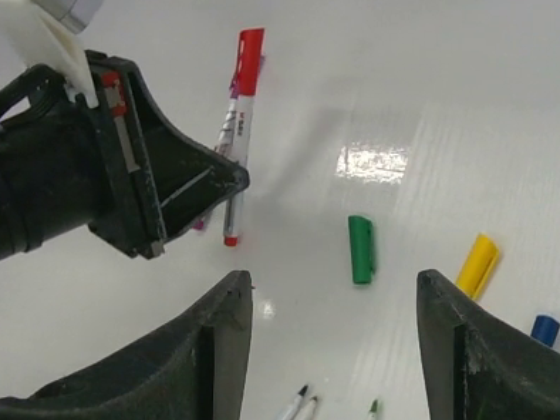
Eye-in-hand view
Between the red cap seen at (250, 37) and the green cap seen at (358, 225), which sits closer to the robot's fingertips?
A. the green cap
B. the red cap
A
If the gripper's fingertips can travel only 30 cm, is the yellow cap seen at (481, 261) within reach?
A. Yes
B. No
A
